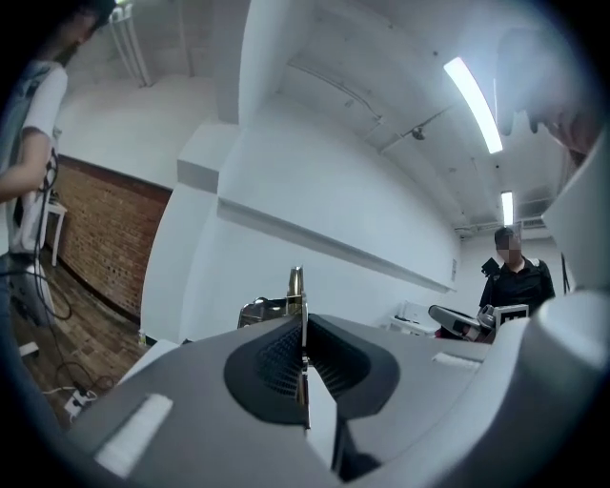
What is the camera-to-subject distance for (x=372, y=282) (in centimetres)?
176.5

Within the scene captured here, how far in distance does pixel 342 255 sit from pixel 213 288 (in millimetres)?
1384

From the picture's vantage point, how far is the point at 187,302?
98.7 cm

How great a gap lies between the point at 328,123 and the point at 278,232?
5.152 feet

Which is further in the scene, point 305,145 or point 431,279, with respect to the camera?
point 431,279

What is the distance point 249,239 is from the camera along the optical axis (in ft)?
4.280

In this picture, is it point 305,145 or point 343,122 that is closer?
point 305,145

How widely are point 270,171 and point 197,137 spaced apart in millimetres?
717

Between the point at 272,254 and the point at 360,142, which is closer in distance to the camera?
the point at 272,254

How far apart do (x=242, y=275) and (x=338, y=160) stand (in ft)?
5.379

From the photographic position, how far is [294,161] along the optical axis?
4.418ft

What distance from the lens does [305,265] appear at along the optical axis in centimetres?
147.4

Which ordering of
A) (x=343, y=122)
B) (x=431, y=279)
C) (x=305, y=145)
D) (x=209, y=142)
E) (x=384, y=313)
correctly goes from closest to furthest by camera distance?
1. (x=209, y=142)
2. (x=305, y=145)
3. (x=343, y=122)
4. (x=384, y=313)
5. (x=431, y=279)

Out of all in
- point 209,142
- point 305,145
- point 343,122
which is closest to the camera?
point 209,142

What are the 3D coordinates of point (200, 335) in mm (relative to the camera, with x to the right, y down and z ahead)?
(-1010, 889, 1067)

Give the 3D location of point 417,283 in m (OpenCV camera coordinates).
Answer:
(2.034, 0.728, 2.156)

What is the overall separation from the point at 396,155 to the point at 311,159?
4.822 feet

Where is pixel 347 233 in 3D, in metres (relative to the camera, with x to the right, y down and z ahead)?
(0.450, -0.100, 1.492)

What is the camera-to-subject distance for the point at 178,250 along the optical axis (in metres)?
0.935

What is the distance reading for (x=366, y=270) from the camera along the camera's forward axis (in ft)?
5.715

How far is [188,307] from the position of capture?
1006mm

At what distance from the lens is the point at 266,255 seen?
1350 millimetres

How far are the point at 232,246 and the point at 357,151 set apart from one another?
6.311 feet
